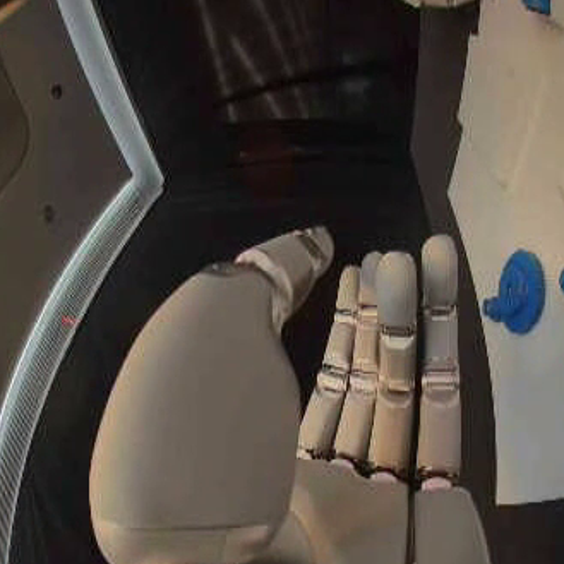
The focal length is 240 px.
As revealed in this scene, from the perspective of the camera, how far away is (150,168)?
136.2 cm

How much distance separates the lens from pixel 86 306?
1.074 metres

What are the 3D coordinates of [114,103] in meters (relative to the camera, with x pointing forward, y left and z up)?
(1.096, 1.045, 0.944)

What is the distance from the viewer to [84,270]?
106.8 cm

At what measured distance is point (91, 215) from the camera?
3.587 ft

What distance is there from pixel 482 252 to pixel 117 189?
5.491 ft

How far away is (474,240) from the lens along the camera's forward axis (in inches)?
10.21

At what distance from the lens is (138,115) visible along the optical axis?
4.038ft

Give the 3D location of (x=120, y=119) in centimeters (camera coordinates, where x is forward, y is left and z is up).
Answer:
(115.1, 101.2, 86.9)

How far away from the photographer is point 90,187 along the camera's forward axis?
3.502 feet

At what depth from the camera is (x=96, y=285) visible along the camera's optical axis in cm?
112.0

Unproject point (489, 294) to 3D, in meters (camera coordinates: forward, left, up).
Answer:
(0.208, -0.246, -0.002)

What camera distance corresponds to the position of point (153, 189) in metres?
1.406
